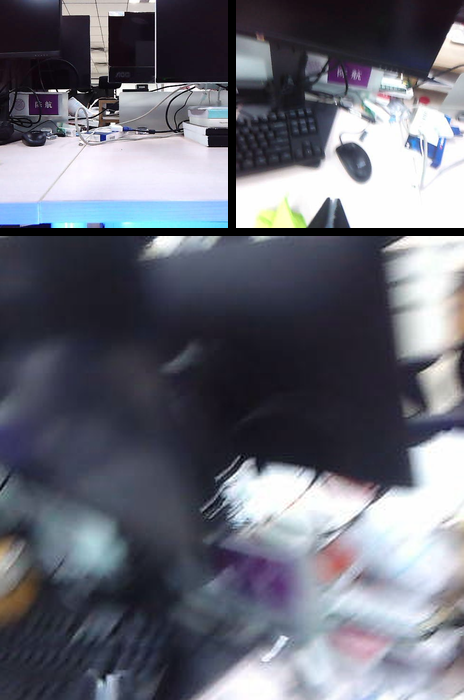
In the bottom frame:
<question>Nearer to camera: the point at [350, 676], or the monitors at [57, 345]?</question>
<answer>monitors at [57, 345]</answer>
<question>How far is the point at [173, 695] from where the picture was taken? Answer in centimetres. Just the number.</question>
<answer>79.9</answer>
<question>Estimate the camera's range to the point at [394, 660]. Answer in centimetres. Just the number.</question>
<answer>78.7</answer>
<question>Could you estimate how far the point at [177, 666] is from the camera? Answer in centimetres. Just the number.</question>
<answer>83.2</answer>
